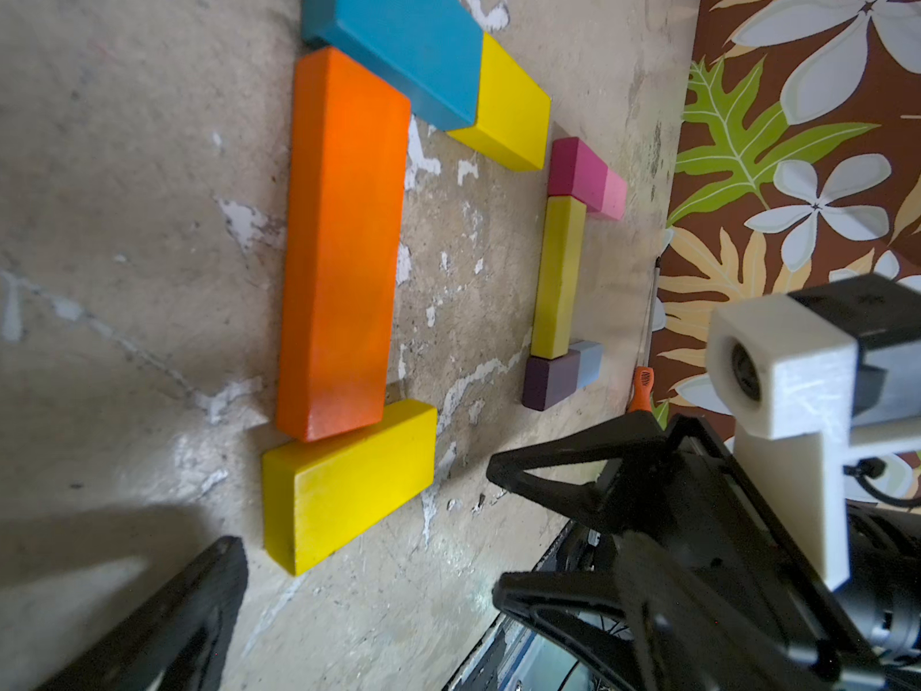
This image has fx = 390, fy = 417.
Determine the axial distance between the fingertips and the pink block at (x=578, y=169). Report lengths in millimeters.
~173 millimeters
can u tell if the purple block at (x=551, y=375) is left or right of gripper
Right
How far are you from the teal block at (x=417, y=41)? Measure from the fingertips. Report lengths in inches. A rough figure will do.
~5 inches
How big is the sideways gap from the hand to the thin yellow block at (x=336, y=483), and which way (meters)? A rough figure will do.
Left: 0.03 meters
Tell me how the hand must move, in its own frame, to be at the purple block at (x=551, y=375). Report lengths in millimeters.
Right: 69 millimeters; down: 37 millimeters; forward: 140 millimeters
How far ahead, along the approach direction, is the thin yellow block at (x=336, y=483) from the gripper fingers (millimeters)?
~18 millimeters
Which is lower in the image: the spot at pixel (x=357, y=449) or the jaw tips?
The jaw tips
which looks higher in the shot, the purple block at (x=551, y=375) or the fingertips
The purple block at (x=551, y=375)
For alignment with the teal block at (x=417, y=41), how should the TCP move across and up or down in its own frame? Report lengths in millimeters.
Left: 6 millimeters; up: 109 millimeters
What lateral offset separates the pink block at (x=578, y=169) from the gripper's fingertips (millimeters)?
Right: 79 millimeters
